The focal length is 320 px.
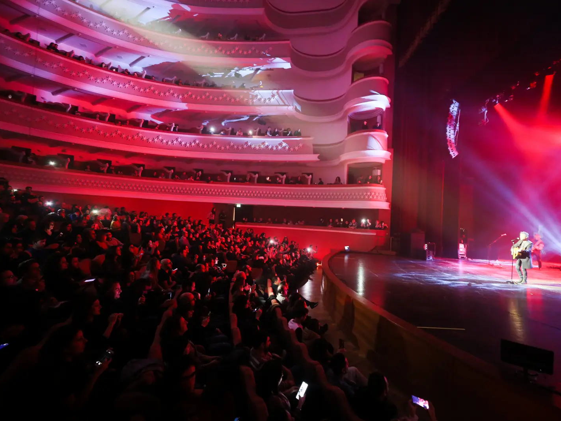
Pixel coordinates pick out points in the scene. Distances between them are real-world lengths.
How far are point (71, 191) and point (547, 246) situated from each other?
19119mm

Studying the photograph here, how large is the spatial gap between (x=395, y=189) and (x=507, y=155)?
15.8ft

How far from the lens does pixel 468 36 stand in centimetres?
795

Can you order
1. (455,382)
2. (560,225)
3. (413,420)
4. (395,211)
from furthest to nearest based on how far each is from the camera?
(395,211)
(560,225)
(455,382)
(413,420)

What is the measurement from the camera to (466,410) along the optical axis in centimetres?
260

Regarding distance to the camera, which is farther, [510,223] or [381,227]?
[381,227]

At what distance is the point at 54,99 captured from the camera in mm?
16132

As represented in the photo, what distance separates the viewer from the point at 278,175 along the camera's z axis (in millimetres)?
18739

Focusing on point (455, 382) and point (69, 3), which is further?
point (69, 3)

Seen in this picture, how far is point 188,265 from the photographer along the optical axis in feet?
18.3

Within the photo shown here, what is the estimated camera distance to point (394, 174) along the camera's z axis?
15089mm

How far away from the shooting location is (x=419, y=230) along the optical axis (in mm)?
12359

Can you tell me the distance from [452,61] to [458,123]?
201cm

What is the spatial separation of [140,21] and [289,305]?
20323 millimetres

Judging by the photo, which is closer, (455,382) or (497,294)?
(455,382)

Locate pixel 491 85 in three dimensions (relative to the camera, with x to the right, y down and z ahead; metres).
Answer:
(5.37, -3.17, 7.99)

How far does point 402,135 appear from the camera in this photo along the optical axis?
1428cm

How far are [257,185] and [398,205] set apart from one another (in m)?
7.06

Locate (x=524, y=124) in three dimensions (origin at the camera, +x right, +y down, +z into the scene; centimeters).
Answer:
(767, -269, 979)

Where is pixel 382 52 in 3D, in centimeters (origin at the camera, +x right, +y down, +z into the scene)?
(493, -761, 1531)

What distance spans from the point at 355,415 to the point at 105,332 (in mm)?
1919

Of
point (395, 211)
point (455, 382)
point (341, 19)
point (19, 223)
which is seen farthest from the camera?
point (341, 19)

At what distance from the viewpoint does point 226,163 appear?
19.2 meters
